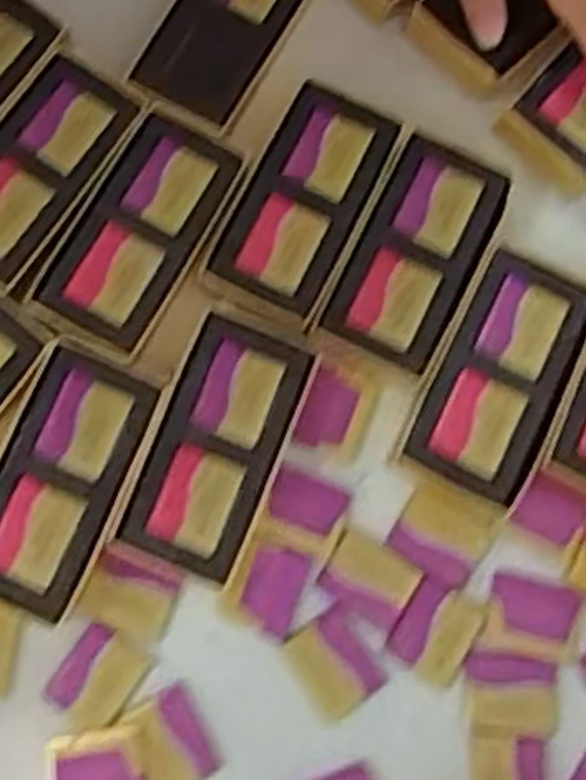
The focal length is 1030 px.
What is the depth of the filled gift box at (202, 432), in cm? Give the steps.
Edges: (263, 330), (169, 564)
Actual size ≈ 11.5 cm
Apparent size = √((263 - 169)² + (564 - 330)²) = 252 px
Distance = focal length × actual size / apparent size = 1030 × 11.5 / 252 = 47.0 cm
